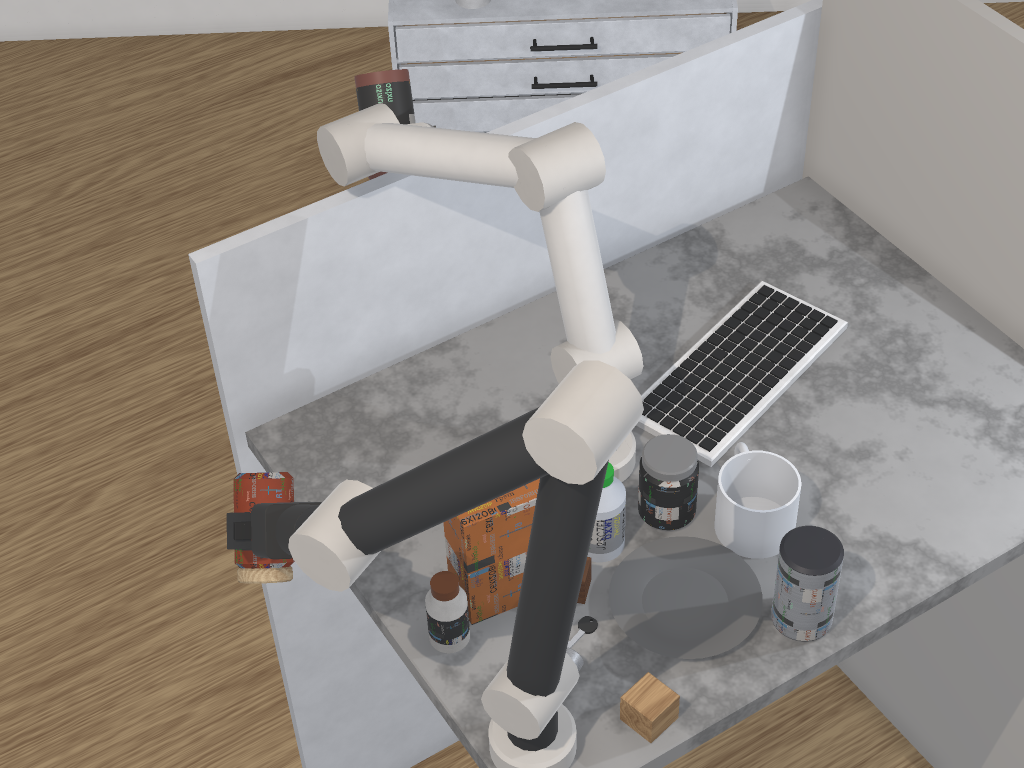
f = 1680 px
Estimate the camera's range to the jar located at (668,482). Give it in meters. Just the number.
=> 1.86
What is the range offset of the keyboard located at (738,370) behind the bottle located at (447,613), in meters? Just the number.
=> 0.31
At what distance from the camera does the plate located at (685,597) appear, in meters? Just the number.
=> 1.85
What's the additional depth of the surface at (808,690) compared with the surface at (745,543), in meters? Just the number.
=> 0.99
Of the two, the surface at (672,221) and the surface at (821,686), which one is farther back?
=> surface at (821,686)
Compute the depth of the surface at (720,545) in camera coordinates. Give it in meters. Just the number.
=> 1.89
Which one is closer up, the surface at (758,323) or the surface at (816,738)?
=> surface at (758,323)
